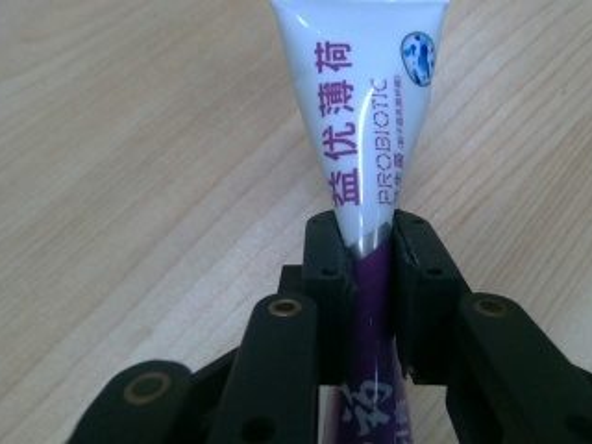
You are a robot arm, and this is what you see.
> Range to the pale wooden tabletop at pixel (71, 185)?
6.3 inches
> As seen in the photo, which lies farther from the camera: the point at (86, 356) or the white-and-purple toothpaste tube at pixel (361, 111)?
the point at (86, 356)
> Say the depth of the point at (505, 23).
6.0 inches
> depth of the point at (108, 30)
6.6 inches
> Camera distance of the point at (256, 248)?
5.9 inches
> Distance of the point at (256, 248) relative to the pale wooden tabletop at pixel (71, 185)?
3.0 inches
